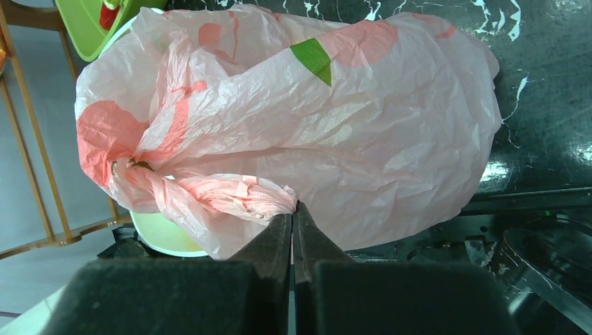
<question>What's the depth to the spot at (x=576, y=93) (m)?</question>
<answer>0.240</answer>
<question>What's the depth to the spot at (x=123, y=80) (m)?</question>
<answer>0.188</answer>
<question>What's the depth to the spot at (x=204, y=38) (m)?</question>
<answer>0.217</answer>
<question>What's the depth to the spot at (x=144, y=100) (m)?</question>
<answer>0.190</answer>
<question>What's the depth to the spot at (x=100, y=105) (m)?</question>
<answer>0.174</answer>
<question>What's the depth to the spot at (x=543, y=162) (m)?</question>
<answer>0.261</answer>
